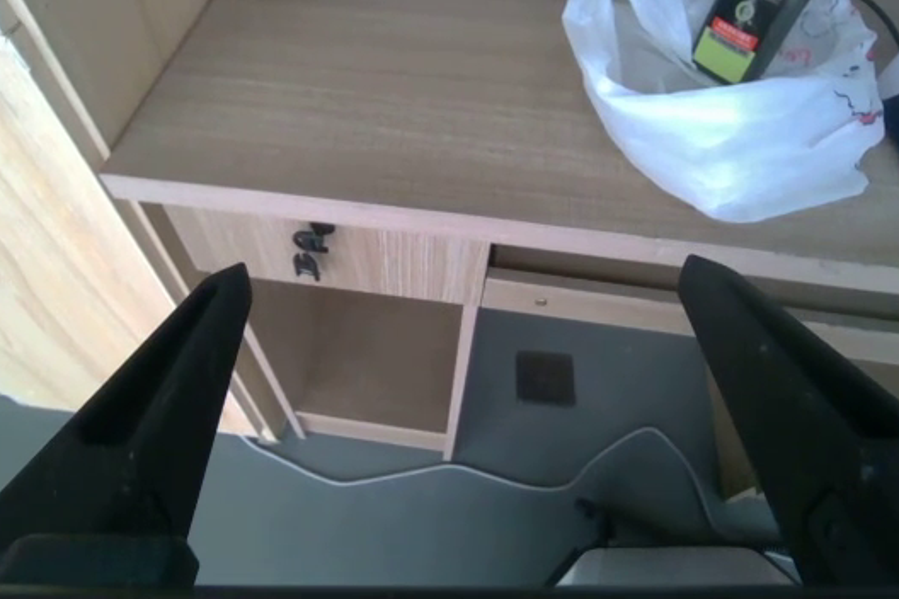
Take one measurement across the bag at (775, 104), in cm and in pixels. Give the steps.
Actual span ≈ 21.3 cm
Endpoints: (593, 104), (881, 104)
Span in pixels = 881 - 593 = 288 px
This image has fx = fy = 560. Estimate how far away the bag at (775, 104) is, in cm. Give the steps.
Depth = focal length · actual span / span in pixels = 560 · 21.3 / 288 = 41.4 cm
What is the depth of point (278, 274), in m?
0.55
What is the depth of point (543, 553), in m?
0.96
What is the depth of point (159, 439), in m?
0.09
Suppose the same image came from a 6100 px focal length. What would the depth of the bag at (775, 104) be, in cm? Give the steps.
Depth = focal length · actual span / span in pixels = 6100 · 21.3 / 288 = 451.1 cm
